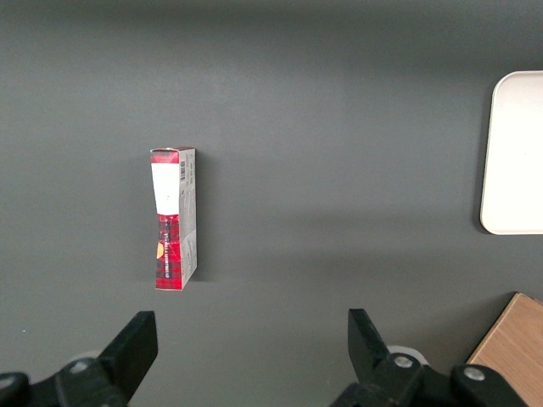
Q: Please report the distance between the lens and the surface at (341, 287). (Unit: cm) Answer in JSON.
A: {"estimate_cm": 56.7}
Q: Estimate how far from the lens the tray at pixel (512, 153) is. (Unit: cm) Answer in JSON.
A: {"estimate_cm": 52.9}
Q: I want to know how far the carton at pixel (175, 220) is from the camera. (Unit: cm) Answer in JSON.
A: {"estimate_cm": 44.4}
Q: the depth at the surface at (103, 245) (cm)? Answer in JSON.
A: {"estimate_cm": 54.7}
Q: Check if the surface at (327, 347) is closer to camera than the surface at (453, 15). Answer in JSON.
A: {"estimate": false}
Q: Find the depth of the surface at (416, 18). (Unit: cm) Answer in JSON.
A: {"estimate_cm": 49.0}
